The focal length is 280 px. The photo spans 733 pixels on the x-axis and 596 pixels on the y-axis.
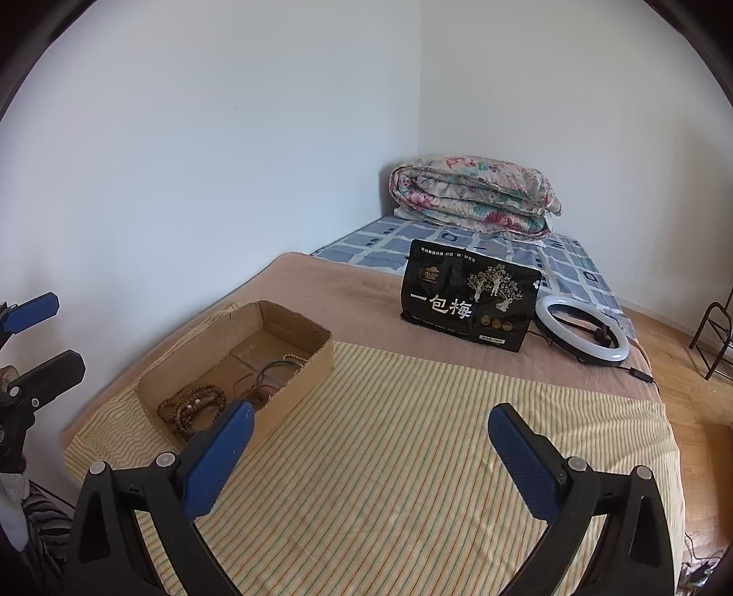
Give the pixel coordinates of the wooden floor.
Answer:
(677,347)

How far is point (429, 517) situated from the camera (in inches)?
9.25

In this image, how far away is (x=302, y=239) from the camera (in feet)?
2.679

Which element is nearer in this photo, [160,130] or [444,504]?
[444,504]

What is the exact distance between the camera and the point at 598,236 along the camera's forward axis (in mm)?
1183

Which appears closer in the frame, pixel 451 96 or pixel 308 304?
pixel 308 304

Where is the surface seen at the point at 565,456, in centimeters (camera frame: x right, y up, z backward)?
(25.9, -18.1, -27.2)

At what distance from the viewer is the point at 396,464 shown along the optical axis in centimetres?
29.2

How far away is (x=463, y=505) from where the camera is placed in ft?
0.798

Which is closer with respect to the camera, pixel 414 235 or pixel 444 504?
pixel 444 504

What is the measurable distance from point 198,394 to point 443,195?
113.1cm

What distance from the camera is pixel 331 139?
0.769 m

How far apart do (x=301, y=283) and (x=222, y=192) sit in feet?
0.936

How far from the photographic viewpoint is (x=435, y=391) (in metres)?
0.384

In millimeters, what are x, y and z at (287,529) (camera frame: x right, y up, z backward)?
(-83, -215, -221)

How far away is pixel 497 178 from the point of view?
3.072 ft

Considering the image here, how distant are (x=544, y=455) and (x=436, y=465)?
254 millimetres

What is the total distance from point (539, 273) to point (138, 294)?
71.5 cm
